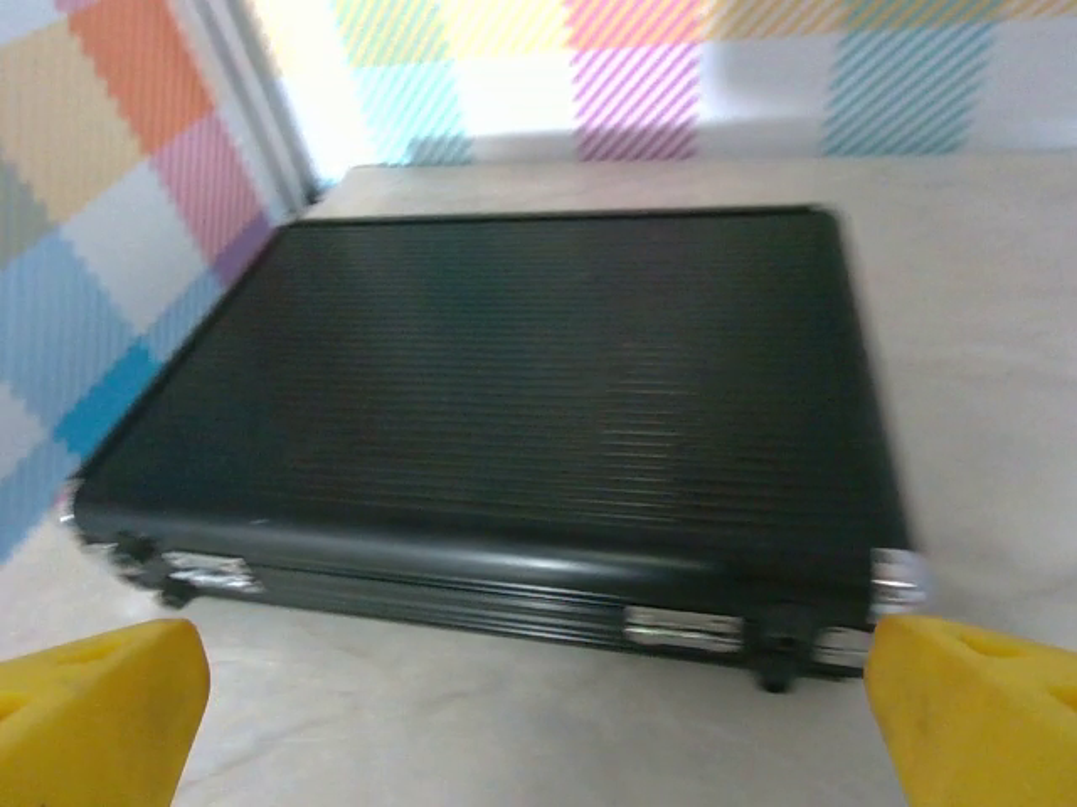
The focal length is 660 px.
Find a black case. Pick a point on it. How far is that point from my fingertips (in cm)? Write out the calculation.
Where the fingertips would meet: pixel (534, 655), depth ~ 9.3 cm
Black case: pixel (569, 427), depth ~ 22.8 cm
Forward = object depth - fingertip depth = 22.8 - 9.3 = 13.5 cm
Right of the fingertips ~ 1.3 cm
Down from the fingertips ~ -2.8 cm
Total distance = sqrt(forward**2 + right**2 + down**2) = sqrt(13.5**2 + 1.3**2 + (-2.8)**2) = 13.8 cm
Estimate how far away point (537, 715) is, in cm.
22.6
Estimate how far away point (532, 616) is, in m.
0.218
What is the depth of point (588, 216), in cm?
32.2
